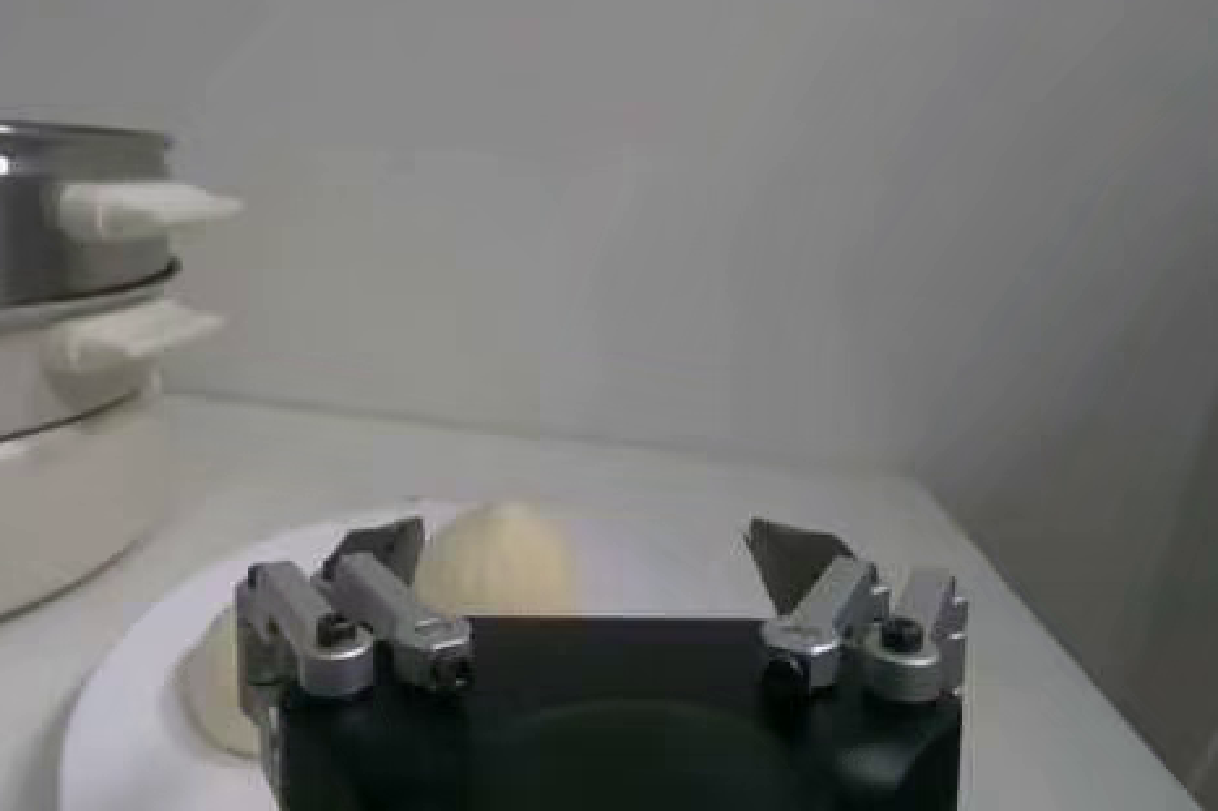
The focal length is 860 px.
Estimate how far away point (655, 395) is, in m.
0.69
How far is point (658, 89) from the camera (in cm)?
63.8
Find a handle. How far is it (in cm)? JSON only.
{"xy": [126, 209], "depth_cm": 36.6}
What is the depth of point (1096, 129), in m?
0.61
